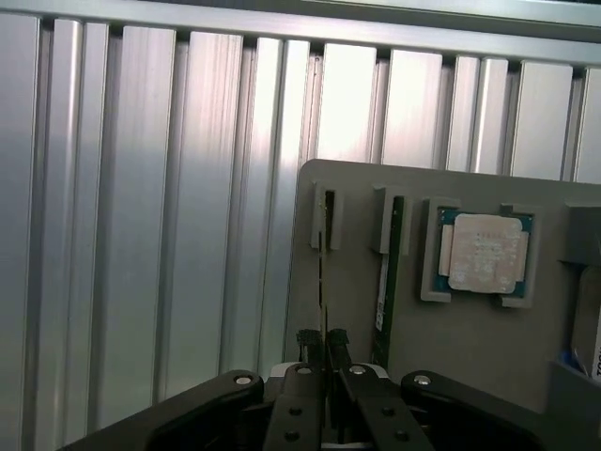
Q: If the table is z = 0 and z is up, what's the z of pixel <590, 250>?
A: 0.025 m
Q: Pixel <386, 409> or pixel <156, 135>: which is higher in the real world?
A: pixel <386, 409>
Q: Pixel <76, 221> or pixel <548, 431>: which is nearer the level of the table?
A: pixel <76, 221>
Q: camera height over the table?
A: 0.222 m
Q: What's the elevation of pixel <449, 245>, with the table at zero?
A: 0.020 m
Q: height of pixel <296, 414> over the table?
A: 0.139 m
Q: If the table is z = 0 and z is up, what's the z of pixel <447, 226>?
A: 0.020 m
